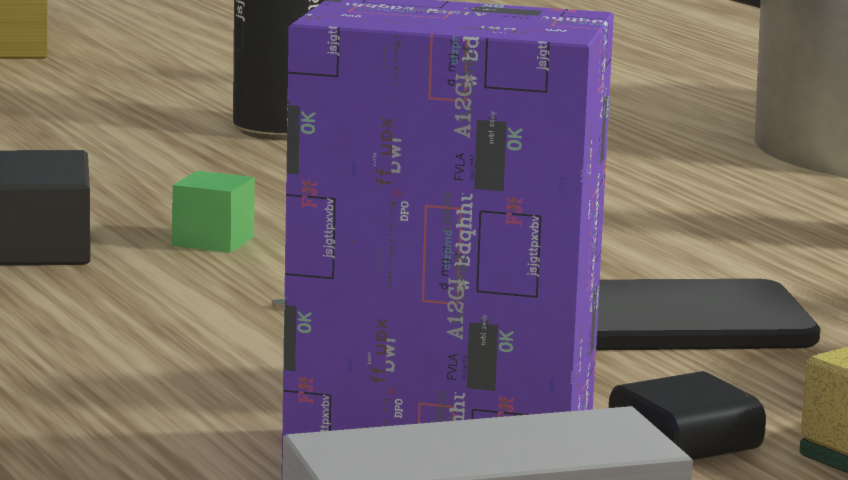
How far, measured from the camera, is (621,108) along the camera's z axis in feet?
4.64

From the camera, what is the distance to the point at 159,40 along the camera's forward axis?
156.4cm

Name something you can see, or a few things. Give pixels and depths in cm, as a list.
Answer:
- block [213, 211]: 109.8 cm

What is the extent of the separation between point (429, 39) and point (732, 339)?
26.7cm

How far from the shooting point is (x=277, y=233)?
1134mm

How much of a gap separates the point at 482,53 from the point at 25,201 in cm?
35.1

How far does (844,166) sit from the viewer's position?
4.169 ft

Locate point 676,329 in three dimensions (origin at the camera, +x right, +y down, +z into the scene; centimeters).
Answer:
(10.3, 3.7, 98.5)

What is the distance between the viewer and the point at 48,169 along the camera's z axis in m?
1.09

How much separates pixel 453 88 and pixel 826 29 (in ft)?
1.72

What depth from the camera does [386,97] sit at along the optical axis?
78.3 centimetres

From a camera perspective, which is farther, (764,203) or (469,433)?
(764,203)

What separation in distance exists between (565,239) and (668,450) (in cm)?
10.3

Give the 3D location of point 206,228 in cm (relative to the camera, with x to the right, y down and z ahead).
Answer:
(-9.9, -0.5, 110.1)

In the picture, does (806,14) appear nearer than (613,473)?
No

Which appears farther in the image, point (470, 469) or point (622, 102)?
point (622, 102)

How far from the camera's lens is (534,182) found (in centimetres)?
78.0

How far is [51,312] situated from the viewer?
1.01m
